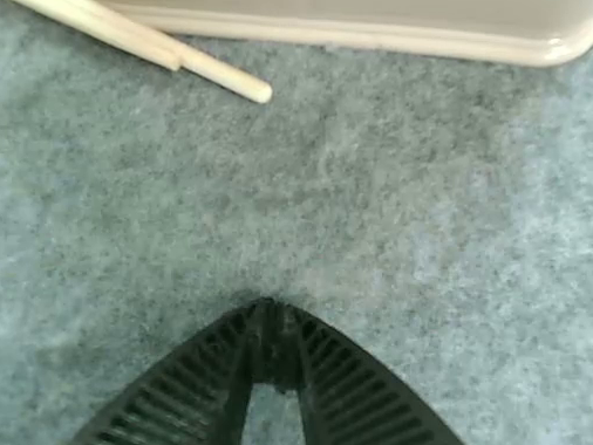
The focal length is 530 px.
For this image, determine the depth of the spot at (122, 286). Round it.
Its depth is about 15 centimetres.

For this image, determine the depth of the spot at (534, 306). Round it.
Its depth is about 14 centimetres.

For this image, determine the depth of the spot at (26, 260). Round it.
Its depth is about 16 centimetres.

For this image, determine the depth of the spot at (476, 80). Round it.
Its depth is about 15 centimetres.

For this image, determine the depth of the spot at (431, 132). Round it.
Its depth is about 15 centimetres.

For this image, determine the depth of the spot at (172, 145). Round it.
Its depth is about 16 centimetres.

